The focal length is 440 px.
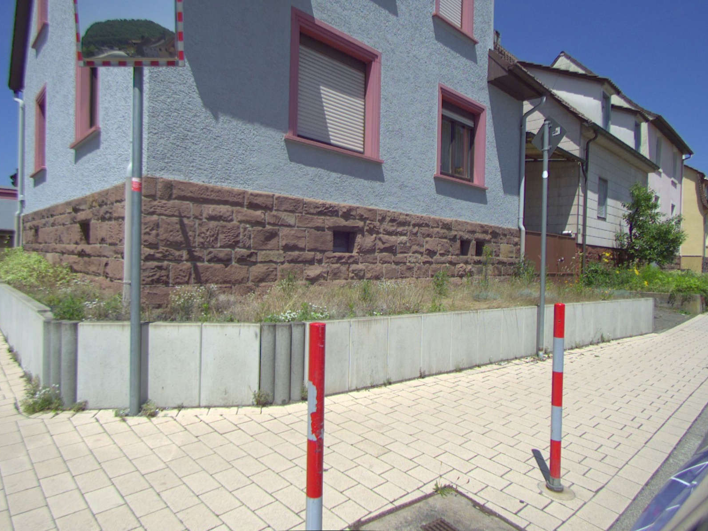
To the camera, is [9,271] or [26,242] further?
[26,242]

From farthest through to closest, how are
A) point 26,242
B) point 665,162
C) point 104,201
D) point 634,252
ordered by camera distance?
point 665,162
point 634,252
point 26,242
point 104,201

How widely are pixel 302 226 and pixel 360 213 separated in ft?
3.87

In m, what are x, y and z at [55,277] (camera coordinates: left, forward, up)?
(4.67, 6.63, -0.18)

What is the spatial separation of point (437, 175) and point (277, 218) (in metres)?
3.84

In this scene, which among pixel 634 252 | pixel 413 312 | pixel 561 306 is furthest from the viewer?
pixel 634 252

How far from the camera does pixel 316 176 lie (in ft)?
20.5

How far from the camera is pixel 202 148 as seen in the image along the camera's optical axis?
197 inches

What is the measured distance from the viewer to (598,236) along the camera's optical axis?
15.2 metres

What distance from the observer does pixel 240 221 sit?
5.35 meters

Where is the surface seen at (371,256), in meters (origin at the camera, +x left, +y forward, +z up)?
(-0.26, 7.13, 0.14)

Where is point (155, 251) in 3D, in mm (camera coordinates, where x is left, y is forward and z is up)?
(2128, 4601, 150)

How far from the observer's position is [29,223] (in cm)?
956

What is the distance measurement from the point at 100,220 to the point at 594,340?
25.1 ft

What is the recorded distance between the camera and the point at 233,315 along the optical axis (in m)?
4.05

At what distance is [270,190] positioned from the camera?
571 centimetres

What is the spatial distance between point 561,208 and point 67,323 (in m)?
14.1

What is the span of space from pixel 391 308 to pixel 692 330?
25.3 ft

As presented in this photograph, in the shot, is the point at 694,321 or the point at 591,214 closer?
the point at 694,321

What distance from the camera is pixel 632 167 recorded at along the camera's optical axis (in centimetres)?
1780

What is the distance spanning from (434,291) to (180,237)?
12.0 ft

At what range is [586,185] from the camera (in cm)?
1412

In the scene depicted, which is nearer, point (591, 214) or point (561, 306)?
point (561, 306)
